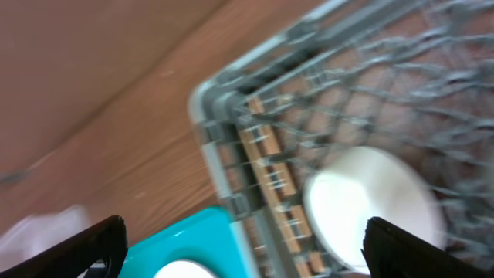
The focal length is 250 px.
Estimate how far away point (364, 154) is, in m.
0.225
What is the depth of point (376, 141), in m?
0.294
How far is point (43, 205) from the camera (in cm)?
71.7
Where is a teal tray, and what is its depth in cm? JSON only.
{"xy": [197, 240], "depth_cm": 43.1}
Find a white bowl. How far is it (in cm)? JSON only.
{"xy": [367, 186], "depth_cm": 19.7}
